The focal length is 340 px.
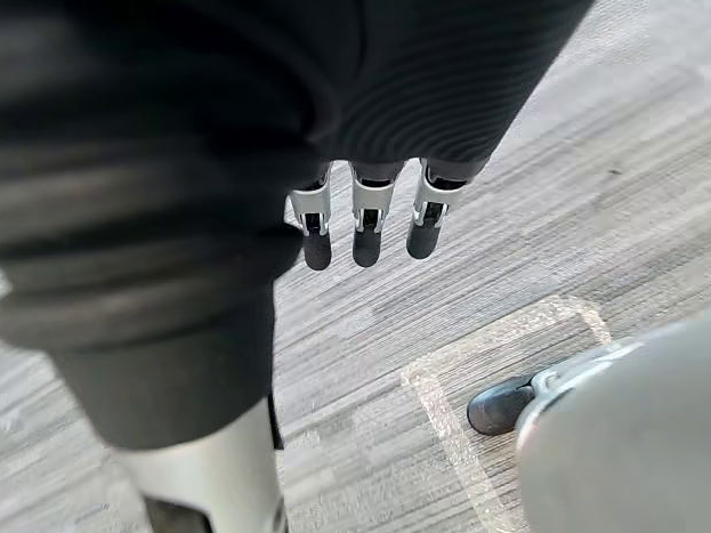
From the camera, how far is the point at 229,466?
0.072 meters

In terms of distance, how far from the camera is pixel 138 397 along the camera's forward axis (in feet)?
0.194

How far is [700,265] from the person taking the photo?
0.501 meters

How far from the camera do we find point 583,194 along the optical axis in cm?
57.1

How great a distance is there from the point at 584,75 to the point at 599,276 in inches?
14.10

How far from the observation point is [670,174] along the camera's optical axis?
54.2 centimetres

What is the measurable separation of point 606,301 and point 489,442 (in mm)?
275

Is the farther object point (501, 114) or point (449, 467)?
point (449, 467)

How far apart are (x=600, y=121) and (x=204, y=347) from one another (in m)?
0.734

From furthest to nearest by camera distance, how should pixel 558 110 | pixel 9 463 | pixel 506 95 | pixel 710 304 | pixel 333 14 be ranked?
pixel 9 463 > pixel 558 110 > pixel 710 304 > pixel 506 95 > pixel 333 14

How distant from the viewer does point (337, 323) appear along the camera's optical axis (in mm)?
639

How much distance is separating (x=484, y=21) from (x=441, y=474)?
608 mm

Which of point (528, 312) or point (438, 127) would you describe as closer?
point (438, 127)

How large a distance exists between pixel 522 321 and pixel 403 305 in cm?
19.0

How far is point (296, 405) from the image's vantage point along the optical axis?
622 mm

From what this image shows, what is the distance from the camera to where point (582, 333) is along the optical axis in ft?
1.715

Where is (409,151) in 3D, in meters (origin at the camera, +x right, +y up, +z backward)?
(0.012, 0.026, -0.080)

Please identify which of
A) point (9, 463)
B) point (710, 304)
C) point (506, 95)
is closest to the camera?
point (506, 95)

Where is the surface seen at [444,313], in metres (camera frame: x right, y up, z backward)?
(0.150, -0.080, -0.587)

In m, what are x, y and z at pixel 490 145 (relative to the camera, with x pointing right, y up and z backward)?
(0.033, 0.030, -0.087)

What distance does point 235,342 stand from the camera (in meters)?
0.063

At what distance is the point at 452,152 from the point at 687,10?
2.802 feet
